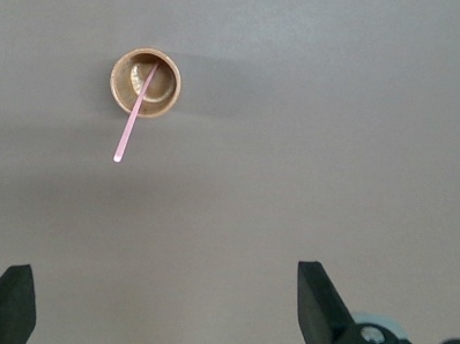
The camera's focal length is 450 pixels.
Q1. If we want the gripper farther from the pale pink chopstick at (138,105), do we nudge it right or left? Answer in JSON.
A1. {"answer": "right"}

Q2. Please determine whether the orange-brown cup at (121,82) exceeds 33 centimeters in straight-line distance from the gripper's fingertips. Answer in JSON.
A2. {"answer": true}

Q3. Considering only vertical motion in the image, which direction moves the gripper away from the pale pink chopstick at (138,105)? Answer in JSON.
A3. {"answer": "down"}

